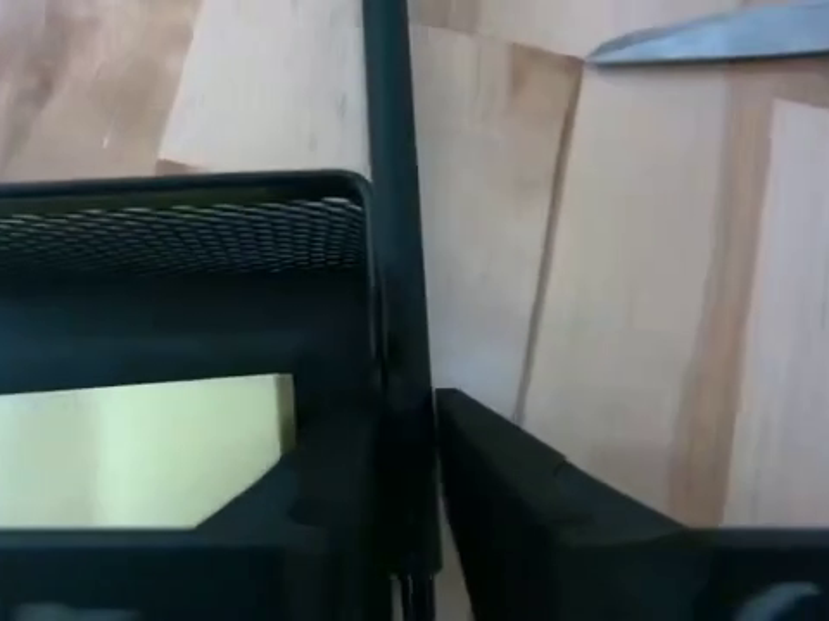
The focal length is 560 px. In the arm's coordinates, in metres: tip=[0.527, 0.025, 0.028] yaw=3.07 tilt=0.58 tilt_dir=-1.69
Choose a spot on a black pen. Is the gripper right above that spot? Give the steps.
Black pen: pixel (391, 259)
Where the gripper would land: (405, 413)
Error right in the image: about -0.002 m
Error up in the image: about 0.028 m
Image right, in the arm's axes = (cos(yaw), sin(yaw)) = (cos(3.07), sin(3.07)) = (-0.997, 0.072)
Image up, in the arm's axes = (-sin(yaw), cos(yaw)) = (-0.072, -0.997)
Move = error right * image right + error up * image up = -0.002 * (-0.997, 0.072) + 0.028 * (-0.072, -0.997) = (0.000, -0.028) m
Target = tip + move = (0.527, 0.025) + (0.000, -0.028) = (0.527, -0.003) m
Distance to move = sqrt(0.000^2 + (-0.028)^2) = 0.028 m
Lined up (within 0.02 m)? 0.028 >= 0.02, so no
